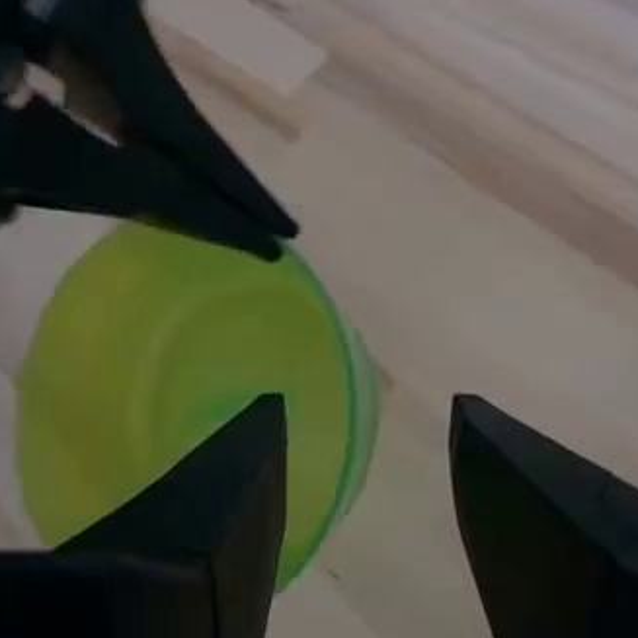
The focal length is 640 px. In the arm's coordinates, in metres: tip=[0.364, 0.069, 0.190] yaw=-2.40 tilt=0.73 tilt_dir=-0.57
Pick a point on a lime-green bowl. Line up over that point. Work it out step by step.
Lime-green bowl: pixel (190, 326)
Where the gripper would land: (430, 488)
Gap right in the picture ≈ -0.073 m
Gap up in the picture ≈ 0.049 m
Picture right, in the arm's axes = (cos(yaw), sin(yaw)) = (cos(-2.40), sin(-2.40)) = (-0.737, -0.675)
Picture up, in the arm's axes = (-sin(yaw), cos(yaw)) = (0.675, -0.737)
Move = gap right × picture right + gap up × picture up = -0.073 × (-0.737, -0.675) + 0.049 × (0.675, -0.737) = (0.087, 0.013) m
New position = tip + move = (0.364, 0.069) + (0.087, 0.013) = (0.451, 0.082) m
Distance to move = √(0.087² + 0.013²) = 0.088 m
Lined up to begin with (within 0.02 m)? 0.088 ≥ 0.02, so no
